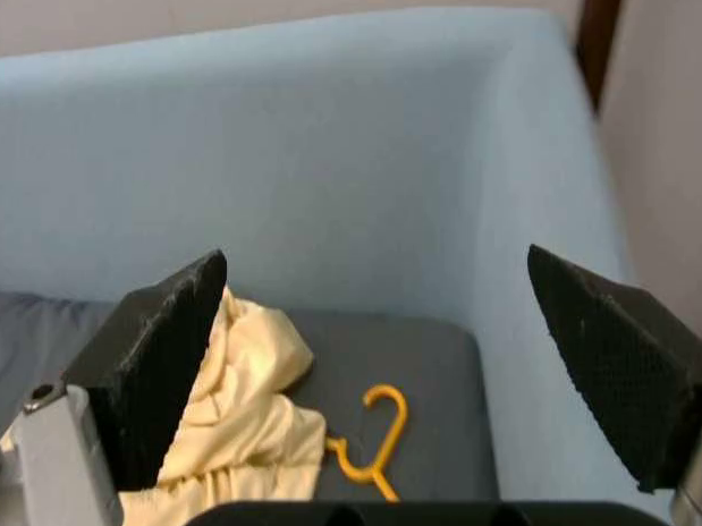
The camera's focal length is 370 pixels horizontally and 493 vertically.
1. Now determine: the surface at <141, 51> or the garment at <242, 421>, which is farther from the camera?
the surface at <141, 51>
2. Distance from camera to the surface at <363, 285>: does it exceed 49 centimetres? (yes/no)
yes
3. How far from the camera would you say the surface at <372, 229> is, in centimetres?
~63.9 centimetres
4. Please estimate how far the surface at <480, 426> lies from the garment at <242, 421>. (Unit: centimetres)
~31.3 centimetres
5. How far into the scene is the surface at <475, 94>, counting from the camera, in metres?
~0.534 metres
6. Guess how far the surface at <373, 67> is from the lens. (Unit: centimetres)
~55.0 centimetres
